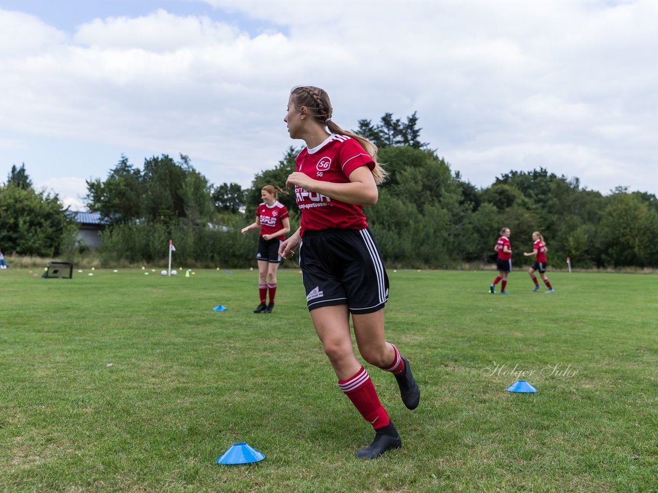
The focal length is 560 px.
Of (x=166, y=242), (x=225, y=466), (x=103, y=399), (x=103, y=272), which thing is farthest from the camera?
(x=166, y=242)

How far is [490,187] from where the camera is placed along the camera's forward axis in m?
72.1

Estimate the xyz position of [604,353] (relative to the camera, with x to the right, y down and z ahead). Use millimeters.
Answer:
(3313, 1288, 6586)

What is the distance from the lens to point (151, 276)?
24467 mm

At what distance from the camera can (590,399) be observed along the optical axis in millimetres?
4480

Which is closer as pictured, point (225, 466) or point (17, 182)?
point (225, 466)

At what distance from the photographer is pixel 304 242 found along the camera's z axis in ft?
12.3

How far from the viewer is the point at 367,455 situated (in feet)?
10.6

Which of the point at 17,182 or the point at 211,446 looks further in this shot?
the point at 17,182

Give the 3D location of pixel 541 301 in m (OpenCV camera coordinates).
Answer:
(5.55, 1.43, 14.38)

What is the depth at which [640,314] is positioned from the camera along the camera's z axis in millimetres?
11000

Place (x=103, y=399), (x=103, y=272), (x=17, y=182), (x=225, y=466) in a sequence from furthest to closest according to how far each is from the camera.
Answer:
(x=17, y=182), (x=103, y=272), (x=103, y=399), (x=225, y=466)

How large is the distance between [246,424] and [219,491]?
1117 millimetres

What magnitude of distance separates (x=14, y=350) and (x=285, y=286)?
13.0 metres

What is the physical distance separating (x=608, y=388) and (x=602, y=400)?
0.50 meters

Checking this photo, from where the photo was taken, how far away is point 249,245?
38943 millimetres

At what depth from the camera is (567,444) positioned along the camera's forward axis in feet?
11.2

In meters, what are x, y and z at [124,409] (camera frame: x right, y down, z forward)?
(-1.52, 1.21, 4.16)

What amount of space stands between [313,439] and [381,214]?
44836 mm

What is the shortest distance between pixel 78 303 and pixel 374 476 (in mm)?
10205

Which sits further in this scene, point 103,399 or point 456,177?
point 456,177

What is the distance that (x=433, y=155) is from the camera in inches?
2797

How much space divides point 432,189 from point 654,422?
60158mm
